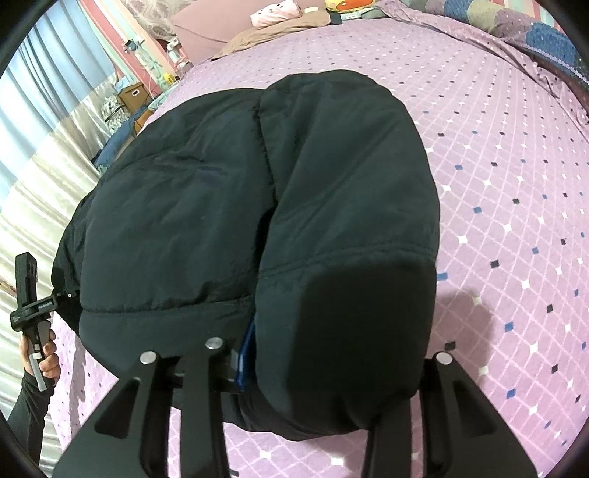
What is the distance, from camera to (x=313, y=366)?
2.85 inches

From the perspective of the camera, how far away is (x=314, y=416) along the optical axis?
0.067 m

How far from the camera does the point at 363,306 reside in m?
0.076

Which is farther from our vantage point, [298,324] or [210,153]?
[210,153]

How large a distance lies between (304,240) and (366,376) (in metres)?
0.060

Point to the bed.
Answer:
[515,154]

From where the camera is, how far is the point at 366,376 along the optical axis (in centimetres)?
6.4

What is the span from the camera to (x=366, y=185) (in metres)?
0.099

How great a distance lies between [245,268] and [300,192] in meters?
0.052

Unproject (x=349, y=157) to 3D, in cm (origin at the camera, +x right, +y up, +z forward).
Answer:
(2.9, 4.5, 11.2)

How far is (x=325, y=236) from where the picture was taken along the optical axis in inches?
3.65

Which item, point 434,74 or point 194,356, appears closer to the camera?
point 194,356

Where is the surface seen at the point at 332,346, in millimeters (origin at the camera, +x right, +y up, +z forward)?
(14, -36, 73)

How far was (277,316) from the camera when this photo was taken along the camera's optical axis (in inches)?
3.44

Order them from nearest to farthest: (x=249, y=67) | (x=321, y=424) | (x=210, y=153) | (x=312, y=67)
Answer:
(x=321, y=424) < (x=210, y=153) < (x=312, y=67) < (x=249, y=67)

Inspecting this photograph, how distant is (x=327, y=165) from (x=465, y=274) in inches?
4.86

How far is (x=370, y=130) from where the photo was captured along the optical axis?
0.114 metres

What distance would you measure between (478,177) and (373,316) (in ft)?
0.624
